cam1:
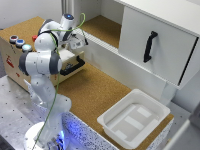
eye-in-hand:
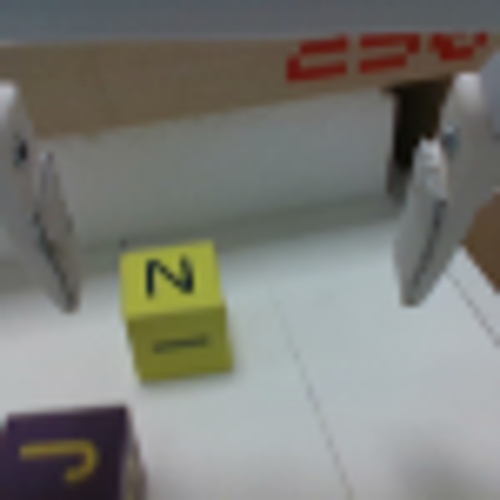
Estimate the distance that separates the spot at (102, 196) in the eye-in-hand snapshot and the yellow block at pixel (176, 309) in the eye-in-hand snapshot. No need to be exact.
9 cm
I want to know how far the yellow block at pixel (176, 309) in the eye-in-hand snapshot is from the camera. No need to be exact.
23 cm
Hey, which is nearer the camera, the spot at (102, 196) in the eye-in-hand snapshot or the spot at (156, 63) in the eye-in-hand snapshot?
the spot at (156, 63) in the eye-in-hand snapshot
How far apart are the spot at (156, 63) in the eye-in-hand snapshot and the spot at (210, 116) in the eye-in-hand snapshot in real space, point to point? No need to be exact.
5 cm
